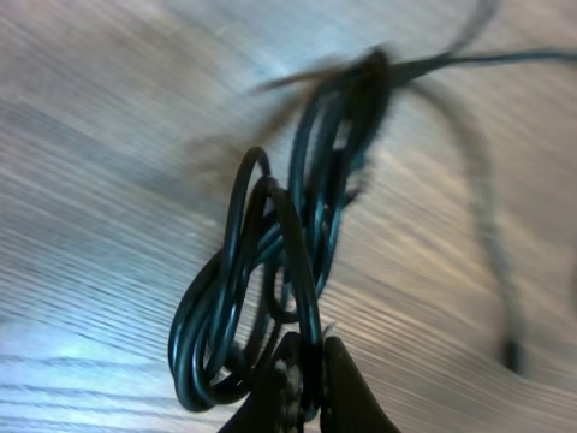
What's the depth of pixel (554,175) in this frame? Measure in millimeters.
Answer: 227 millimeters
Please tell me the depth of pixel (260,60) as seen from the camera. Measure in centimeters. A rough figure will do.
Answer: 18 centimeters
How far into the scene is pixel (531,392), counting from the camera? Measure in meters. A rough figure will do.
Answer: 0.27 meters
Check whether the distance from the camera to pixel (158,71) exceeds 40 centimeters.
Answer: no
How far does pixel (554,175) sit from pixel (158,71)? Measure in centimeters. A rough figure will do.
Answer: 23 centimeters
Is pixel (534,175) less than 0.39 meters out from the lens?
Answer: yes
